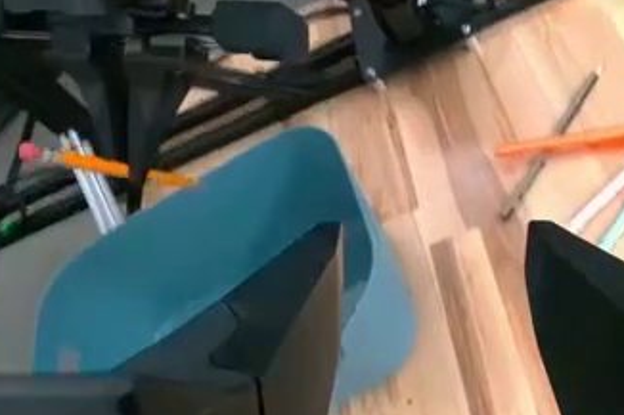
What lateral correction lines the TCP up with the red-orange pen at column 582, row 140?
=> right: 154 millimeters
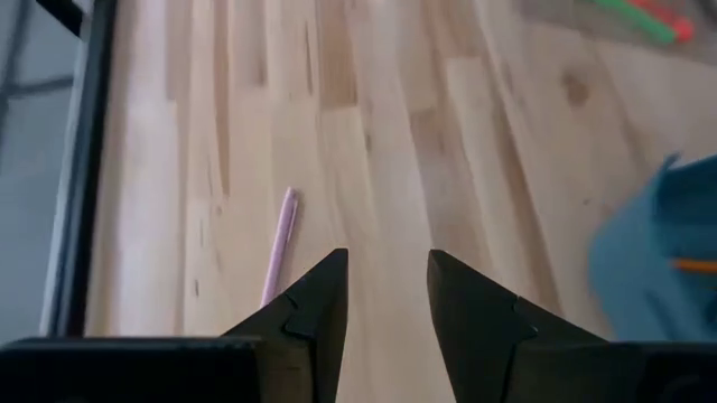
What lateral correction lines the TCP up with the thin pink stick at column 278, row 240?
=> left: 82 millimeters
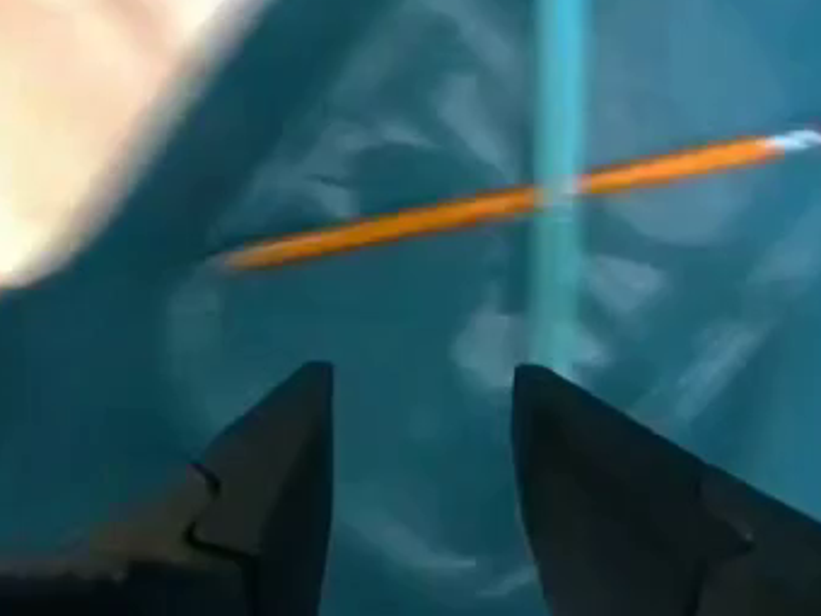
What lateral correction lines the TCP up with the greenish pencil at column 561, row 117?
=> right: 49 millimeters
